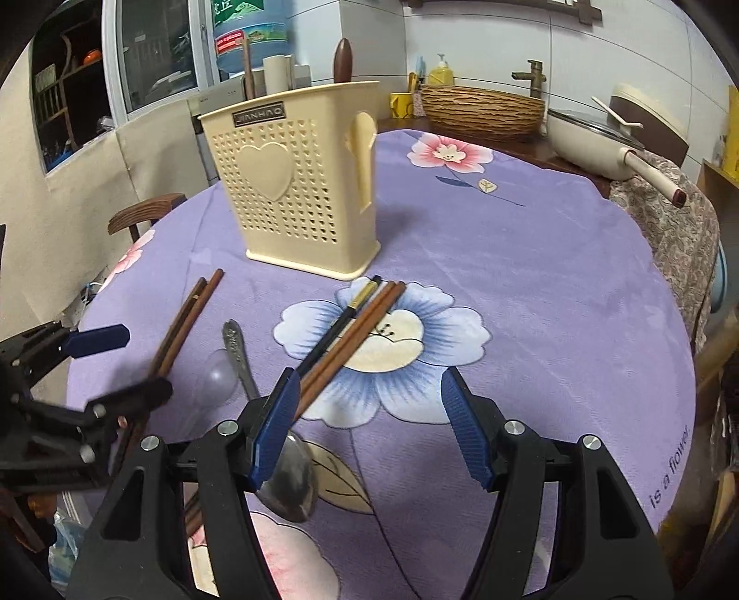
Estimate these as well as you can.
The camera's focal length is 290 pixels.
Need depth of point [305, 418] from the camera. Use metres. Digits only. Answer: 0.152
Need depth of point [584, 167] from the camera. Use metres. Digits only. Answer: 0.477
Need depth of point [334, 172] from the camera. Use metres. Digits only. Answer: 0.174
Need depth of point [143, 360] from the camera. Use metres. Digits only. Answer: 0.184
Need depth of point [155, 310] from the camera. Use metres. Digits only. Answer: 0.229
